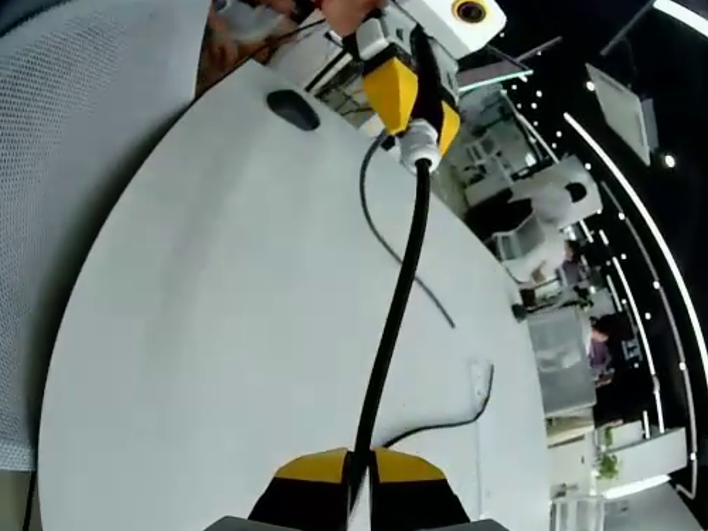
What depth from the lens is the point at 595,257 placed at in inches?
135.09

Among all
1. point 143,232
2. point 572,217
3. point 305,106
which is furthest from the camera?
point 572,217

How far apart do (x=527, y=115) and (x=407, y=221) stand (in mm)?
5500

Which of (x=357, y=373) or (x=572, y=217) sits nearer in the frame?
(x=357, y=373)

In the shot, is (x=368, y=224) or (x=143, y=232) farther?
(x=368, y=224)

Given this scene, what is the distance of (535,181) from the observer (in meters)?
3.060

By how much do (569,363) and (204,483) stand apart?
1.226 m

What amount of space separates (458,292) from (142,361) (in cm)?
56.2

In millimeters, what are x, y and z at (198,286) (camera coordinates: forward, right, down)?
(225, -129, 15)

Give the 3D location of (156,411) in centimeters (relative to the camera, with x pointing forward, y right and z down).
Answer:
(15.5, -13.7, 9.5)

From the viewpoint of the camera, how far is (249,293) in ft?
0.846

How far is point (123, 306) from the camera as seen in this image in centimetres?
17.1

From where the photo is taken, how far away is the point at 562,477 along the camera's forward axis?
1.913m

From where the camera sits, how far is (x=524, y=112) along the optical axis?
428.9 cm

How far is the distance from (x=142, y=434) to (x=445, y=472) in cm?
37.6

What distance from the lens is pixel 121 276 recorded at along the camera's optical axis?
0.178 meters

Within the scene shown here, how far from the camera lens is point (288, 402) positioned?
23.3 cm

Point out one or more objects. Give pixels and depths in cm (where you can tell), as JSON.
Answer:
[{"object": "cable", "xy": [394, 309]}, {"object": "gland", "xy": [421, 149], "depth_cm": 14.1}]
